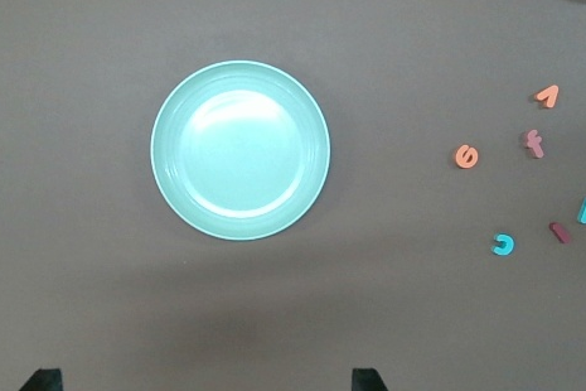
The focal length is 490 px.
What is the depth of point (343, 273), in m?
0.57
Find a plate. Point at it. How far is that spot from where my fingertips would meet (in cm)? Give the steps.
Where the fingertips would meet: at (208, 379), depth ≈ 16.4 cm
Plate: at (240, 135), depth ≈ 55.4 cm
Ahead = object depth - fingertip depth = 55.4 - 16.4 = 39.0 cm
Right of the fingertips ≈ 1.1 cm
Down from the fingertips ≈ -12.9 cm
Distance = sqrt(ahead^2 + right^2 + down^2) = sqrt(39.0^2 + 1.1^2 + (-12.9)^2) = 41.1 cm
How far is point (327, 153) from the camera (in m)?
0.53
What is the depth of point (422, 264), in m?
0.57
